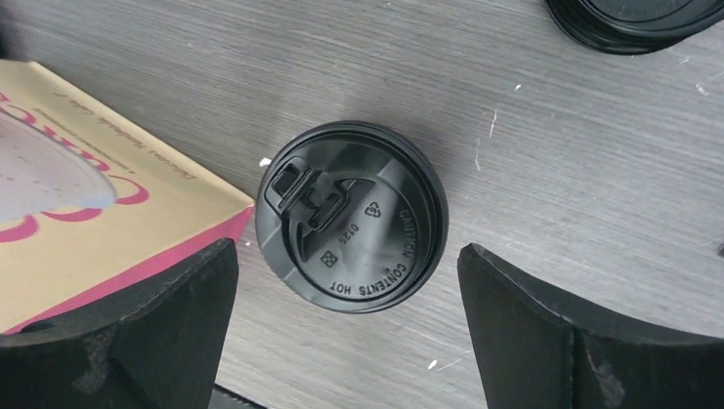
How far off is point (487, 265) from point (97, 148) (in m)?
0.25

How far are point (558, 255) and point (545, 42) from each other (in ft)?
0.42

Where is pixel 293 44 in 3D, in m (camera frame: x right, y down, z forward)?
(-0.045, -0.105, 0.276)

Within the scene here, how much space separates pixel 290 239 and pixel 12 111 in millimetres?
202

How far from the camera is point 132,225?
21.6 centimetres

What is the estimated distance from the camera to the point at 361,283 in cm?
18.7

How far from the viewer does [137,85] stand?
0.31m

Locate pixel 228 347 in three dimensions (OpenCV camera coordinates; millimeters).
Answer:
(-107, 115, 336)

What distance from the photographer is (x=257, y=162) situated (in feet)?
0.98

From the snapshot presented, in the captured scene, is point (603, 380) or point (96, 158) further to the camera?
point (96, 158)

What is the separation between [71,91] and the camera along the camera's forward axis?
310 mm

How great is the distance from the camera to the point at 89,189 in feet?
0.73

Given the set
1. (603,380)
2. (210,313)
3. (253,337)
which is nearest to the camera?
(603,380)

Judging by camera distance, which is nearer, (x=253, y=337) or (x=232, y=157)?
(x=232, y=157)

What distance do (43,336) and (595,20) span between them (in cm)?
23.3

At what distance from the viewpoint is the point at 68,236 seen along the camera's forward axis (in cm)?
18.6

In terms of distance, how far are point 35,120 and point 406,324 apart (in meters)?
0.27

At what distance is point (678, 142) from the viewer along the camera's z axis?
0.789ft

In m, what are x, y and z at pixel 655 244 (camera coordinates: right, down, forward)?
(0.176, 0.024, 0.254)

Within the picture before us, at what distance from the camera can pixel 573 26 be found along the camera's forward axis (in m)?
0.21

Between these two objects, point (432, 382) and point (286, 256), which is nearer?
point (286, 256)

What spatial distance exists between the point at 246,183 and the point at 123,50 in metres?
0.13

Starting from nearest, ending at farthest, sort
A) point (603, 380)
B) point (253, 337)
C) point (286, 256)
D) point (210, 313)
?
point (603, 380)
point (210, 313)
point (286, 256)
point (253, 337)
